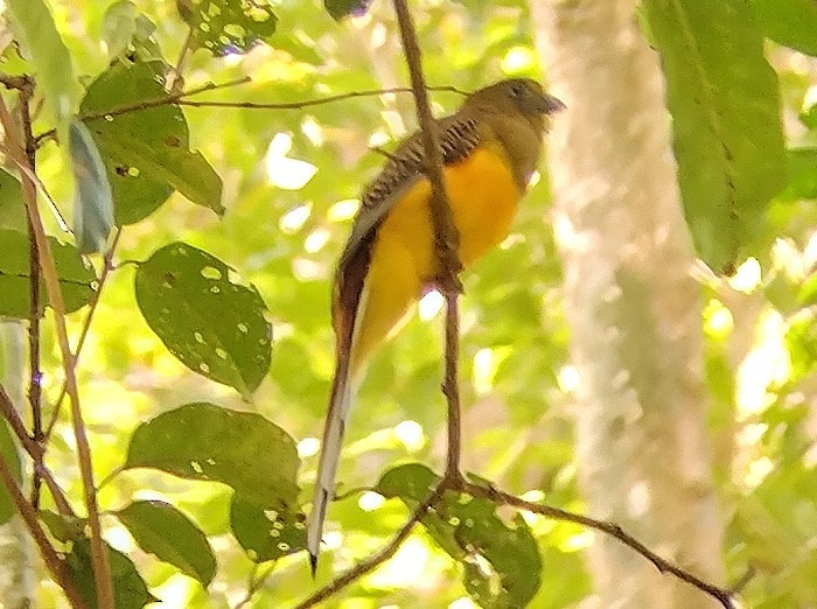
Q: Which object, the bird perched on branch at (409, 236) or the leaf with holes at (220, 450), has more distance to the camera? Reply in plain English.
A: I think the bird perched on branch.
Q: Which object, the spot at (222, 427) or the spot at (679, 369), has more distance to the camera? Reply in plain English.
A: I think the spot at (679, 369).
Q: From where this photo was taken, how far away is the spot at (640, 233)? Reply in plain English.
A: I'd estimate 1.076 meters.
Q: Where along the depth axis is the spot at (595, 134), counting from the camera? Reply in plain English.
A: 1.101 meters or so.
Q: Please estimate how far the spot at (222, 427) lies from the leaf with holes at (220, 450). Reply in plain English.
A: Looks like 0.010 meters.
